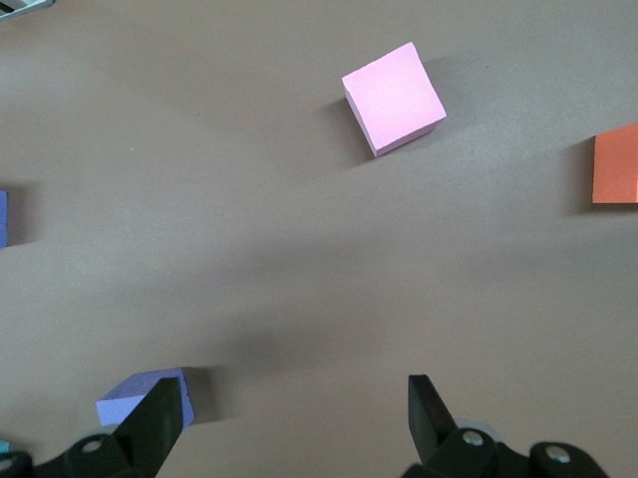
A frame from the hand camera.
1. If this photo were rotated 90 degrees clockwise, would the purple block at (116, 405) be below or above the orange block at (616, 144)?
above
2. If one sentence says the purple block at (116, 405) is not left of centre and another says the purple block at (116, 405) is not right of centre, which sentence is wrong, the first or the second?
the first
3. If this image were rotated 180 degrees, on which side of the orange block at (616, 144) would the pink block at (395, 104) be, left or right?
right
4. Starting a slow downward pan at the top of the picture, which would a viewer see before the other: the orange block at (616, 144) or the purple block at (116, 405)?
the orange block
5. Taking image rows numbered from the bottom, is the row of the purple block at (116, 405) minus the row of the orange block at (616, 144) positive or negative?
negative
